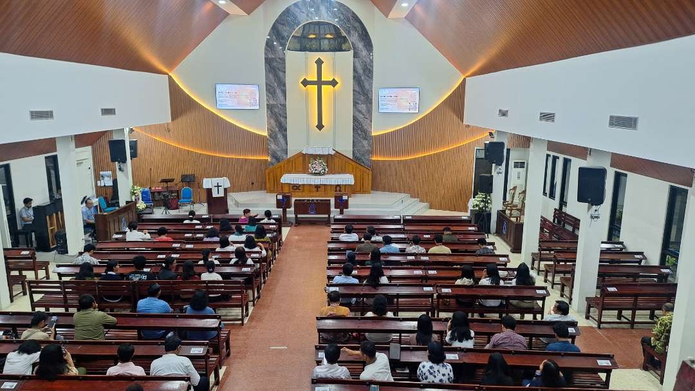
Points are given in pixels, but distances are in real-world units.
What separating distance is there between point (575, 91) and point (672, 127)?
2.52 meters

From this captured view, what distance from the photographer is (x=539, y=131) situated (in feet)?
29.7

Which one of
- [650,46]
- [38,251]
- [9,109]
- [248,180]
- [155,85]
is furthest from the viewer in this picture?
[248,180]

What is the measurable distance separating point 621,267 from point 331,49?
12.0 meters

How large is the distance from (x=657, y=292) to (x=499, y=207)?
5921 mm

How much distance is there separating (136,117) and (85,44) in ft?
10.7

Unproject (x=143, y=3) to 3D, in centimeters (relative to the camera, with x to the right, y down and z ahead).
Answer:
(-439, -413, 1017)

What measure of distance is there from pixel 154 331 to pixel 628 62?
704cm

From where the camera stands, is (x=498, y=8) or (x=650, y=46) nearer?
(x=650, y=46)

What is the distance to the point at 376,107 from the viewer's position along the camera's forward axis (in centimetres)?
1669

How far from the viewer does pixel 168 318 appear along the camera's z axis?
19.3 ft

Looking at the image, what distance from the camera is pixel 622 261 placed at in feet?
30.3

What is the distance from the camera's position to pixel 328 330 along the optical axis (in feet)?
18.5

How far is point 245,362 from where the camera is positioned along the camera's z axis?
6.27 meters

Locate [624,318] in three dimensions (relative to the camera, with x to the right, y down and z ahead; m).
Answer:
(4.57, 2.03, 7.79)

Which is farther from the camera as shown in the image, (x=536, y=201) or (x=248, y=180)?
(x=248, y=180)

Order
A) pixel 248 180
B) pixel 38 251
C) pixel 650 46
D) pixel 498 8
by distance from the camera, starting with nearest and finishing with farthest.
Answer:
pixel 650 46
pixel 498 8
pixel 38 251
pixel 248 180

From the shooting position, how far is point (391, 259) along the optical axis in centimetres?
841

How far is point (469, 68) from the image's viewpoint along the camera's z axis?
46.5ft

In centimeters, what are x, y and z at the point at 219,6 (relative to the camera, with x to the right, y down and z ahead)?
(-393, -580, 1451)

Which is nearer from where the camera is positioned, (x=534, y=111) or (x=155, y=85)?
(x=534, y=111)

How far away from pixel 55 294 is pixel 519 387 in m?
6.75

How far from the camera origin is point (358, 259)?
8523 millimetres
